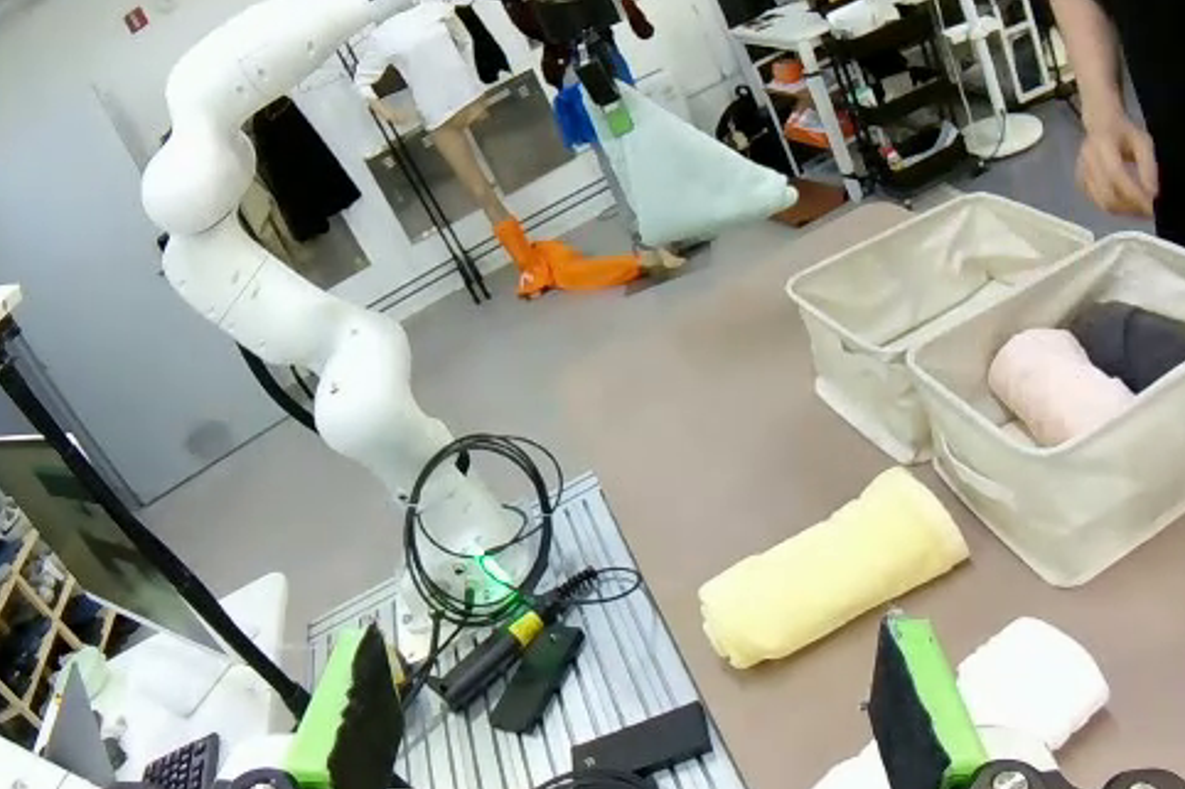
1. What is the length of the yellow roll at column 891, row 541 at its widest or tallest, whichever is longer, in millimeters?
216
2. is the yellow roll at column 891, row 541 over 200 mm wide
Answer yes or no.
no
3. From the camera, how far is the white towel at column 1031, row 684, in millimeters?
517
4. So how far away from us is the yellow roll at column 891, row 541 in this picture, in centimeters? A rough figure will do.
69
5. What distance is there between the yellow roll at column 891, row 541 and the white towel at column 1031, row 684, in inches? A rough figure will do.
8
